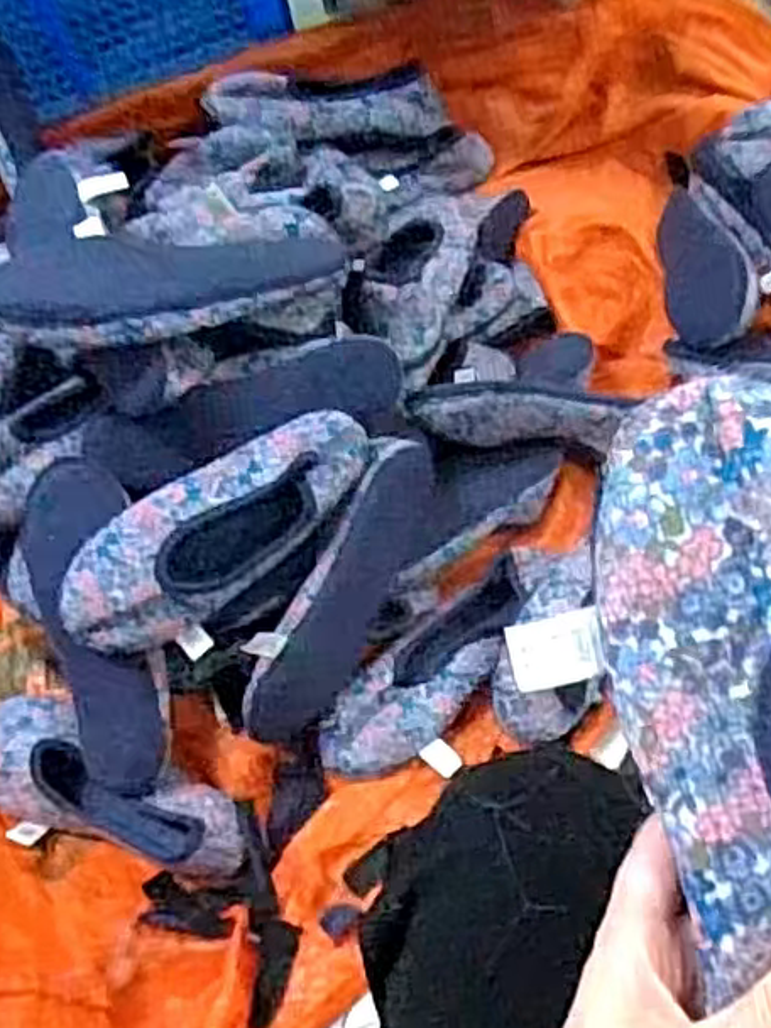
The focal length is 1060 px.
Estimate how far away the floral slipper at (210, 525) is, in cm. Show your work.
Opposite edges: (73, 635), (359, 423)
Physical span across the line of sight ≈ 27.6 cm
Span in pixels = sqrt((359 - 73)^2 + (635 - 423)^2) = 356 px
Distance from the camera = focal length * physical span / span in pixels = 1060 * 27.6 / 356 = 82.2 cm
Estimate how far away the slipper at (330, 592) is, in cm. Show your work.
Opposite edges: (430, 448), (260, 741)
Physical span across the line of sight ≈ 27.7 cm
Span in pixels = sqrt((430 - 260)^2 + (741 - 448)^2) = 339 px
Distance from the camera = focal length * physical span / span in pixels = 1060 * 27.7 / 339 = 86.6 cm
